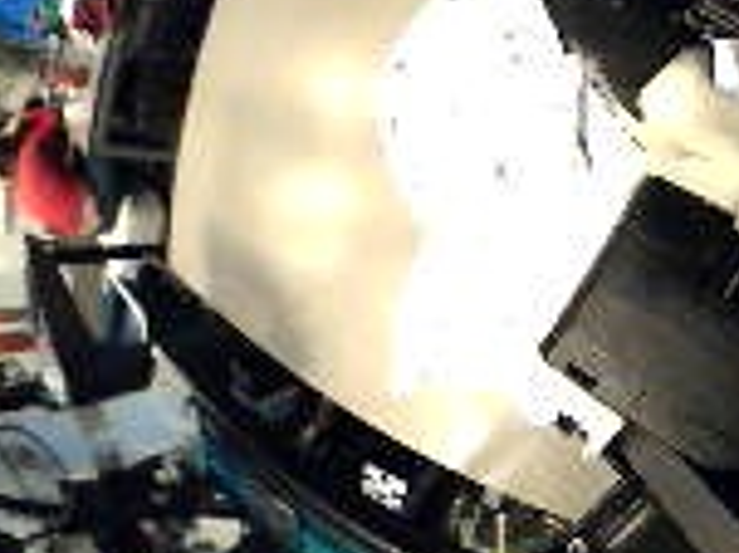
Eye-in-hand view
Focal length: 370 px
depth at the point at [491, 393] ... 29.8 cm.
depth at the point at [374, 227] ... 34.6 cm.
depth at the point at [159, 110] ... 195.4 cm.
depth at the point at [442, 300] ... 28.6 cm.
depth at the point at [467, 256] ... 25.7 cm.
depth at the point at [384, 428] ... 38.4 cm.
